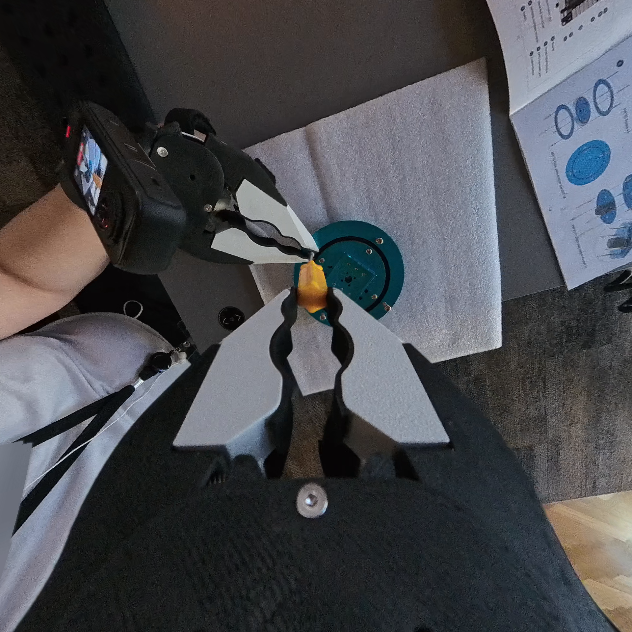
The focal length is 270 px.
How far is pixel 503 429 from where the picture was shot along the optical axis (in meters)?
1.303

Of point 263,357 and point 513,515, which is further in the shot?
point 263,357

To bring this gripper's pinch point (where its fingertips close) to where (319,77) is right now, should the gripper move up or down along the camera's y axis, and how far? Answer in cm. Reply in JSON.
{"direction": "up", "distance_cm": 21.1}

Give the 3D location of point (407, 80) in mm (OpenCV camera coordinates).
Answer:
(86, -220, 249)

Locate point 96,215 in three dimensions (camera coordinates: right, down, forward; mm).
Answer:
(-102, -47, 124)

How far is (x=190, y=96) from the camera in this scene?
25.7 centimetres

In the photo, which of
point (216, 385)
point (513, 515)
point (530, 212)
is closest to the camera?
point (513, 515)

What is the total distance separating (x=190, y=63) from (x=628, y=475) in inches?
92.79

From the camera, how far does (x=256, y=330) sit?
0.336ft

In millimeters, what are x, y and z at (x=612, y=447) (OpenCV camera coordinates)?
(1476, 656, 1322)

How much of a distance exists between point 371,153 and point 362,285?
133 millimetres

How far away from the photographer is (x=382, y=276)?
0.291m

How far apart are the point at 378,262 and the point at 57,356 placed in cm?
42.2

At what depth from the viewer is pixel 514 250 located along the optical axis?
0.306 metres

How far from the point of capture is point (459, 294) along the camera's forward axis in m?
0.323

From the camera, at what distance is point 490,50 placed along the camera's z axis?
23.9 cm

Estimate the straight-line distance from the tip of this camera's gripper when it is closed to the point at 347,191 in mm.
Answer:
181

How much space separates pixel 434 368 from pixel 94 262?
388 millimetres

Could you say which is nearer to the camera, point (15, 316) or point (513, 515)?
point (513, 515)

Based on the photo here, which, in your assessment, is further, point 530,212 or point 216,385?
point 530,212

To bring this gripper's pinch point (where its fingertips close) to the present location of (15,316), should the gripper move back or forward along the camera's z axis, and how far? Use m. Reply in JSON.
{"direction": "forward", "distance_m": 0.165}

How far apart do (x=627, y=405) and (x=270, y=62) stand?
1.889m

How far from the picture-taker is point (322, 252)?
0.929 feet

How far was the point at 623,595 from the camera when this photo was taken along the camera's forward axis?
1.822 meters

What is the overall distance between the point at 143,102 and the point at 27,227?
0.175m

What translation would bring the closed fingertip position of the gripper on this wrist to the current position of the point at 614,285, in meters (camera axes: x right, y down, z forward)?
(0.959, -0.084, 0.697)

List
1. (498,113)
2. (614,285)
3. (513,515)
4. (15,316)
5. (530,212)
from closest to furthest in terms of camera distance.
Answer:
1. (513,515)
2. (498,113)
3. (530,212)
4. (15,316)
5. (614,285)
